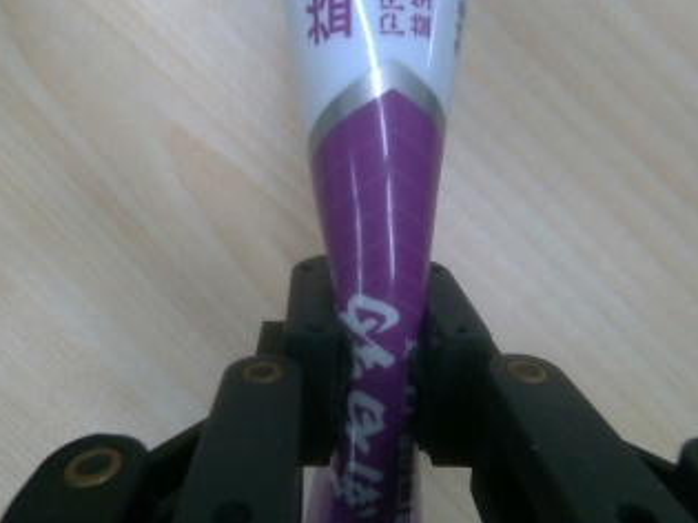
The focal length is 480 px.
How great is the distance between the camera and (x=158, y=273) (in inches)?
5.63

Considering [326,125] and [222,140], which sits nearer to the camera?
[326,125]

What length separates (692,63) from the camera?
0.522 feet

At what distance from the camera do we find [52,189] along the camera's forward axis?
139mm

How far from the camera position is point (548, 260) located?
15.5 cm

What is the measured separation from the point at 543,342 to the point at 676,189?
6.5cm

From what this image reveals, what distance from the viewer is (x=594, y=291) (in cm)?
15.6

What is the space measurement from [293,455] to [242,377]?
1.7cm

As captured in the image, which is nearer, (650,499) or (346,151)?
(650,499)

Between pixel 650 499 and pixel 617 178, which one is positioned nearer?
pixel 650 499

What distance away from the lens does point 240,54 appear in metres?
0.14

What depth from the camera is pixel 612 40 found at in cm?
15.6

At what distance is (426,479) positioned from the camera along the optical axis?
150 mm

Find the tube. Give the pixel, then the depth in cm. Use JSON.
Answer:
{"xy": [384, 162], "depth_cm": 7.4}

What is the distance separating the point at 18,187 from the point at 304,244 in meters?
0.09

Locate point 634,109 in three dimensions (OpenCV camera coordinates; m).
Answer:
(0.090, -0.048, 0.157)

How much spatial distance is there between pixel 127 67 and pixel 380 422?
127 mm

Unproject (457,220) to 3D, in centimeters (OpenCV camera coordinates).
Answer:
(3.3, -1.3, 15.2)
